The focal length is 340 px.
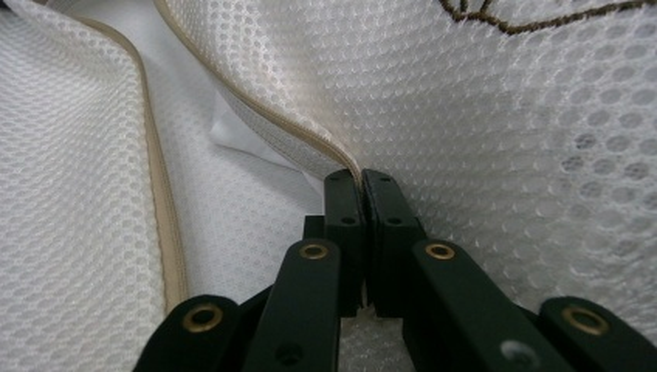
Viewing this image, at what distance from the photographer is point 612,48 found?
71 mm

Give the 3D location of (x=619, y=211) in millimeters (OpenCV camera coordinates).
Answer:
(71, 6, 81)

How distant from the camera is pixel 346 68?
134mm

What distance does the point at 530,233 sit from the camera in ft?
0.257

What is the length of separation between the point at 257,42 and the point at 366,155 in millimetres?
71

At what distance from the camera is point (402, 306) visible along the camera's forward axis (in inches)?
3.19

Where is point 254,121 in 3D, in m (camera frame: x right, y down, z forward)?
(-0.033, -0.029, 0.153)

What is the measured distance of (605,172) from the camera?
2.85 inches

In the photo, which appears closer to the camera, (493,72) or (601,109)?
(601,109)

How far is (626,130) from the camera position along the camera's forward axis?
6.5 cm

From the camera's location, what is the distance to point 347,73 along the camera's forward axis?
13.5 cm

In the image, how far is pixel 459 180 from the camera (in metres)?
0.092

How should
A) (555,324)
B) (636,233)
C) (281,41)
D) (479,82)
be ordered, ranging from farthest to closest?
1. (281,41)
2. (479,82)
3. (636,233)
4. (555,324)

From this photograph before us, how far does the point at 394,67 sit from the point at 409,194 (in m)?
0.042

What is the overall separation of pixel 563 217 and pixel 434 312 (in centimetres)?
3.8

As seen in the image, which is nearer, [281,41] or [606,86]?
[606,86]

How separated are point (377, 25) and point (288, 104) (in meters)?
0.049

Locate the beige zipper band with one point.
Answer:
[271, 115]
